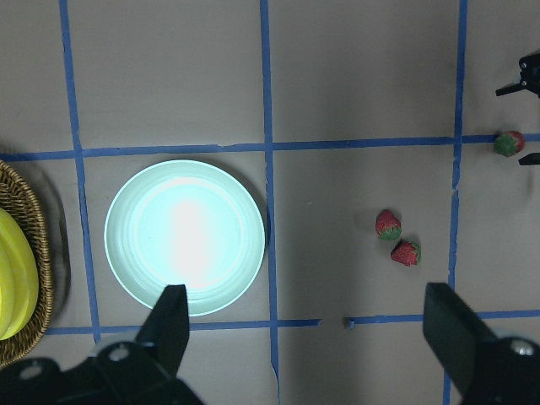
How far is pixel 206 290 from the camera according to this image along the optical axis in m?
0.509

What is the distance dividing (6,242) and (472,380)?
51.1 centimetres

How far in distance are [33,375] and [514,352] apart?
11.5 centimetres

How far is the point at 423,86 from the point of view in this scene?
484mm

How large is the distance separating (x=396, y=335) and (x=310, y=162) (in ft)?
0.861

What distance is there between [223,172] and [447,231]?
0.299 meters

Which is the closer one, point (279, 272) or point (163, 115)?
point (163, 115)

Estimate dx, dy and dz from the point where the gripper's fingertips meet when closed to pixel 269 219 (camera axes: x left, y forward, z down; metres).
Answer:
(0.021, 0.346, -0.014)

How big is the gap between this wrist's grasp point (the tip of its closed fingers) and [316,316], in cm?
38.9

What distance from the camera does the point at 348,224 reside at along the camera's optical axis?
509 millimetres

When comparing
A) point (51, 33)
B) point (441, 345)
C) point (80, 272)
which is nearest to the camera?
point (441, 345)

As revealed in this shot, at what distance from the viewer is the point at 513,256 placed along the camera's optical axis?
52.1 centimetres

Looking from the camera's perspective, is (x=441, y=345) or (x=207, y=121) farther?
(x=207, y=121)

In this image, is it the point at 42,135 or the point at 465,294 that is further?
the point at 465,294

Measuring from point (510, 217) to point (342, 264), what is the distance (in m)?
0.228

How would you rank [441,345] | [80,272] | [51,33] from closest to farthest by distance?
[441,345], [51,33], [80,272]

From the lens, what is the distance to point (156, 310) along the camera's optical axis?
124mm

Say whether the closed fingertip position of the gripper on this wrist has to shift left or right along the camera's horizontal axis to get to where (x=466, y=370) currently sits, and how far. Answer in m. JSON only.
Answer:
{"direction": "right", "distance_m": 0.042}

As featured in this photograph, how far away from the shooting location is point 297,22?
46.9cm

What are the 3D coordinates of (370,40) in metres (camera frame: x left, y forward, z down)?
(-0.113, 0.474, -0.193)

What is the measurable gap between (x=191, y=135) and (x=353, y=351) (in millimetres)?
358

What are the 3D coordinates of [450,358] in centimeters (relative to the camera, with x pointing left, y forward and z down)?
(-5.4, 12.2, 4.9)

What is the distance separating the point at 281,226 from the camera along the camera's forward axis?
0.507 metres

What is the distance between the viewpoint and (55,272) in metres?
0.512

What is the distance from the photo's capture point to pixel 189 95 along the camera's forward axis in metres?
0.480

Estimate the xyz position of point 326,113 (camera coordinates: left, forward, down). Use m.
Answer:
(-0.062, 0.487, -0.108)

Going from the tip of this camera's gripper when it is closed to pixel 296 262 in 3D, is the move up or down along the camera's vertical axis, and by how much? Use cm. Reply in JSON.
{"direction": "down", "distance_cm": 4.2}
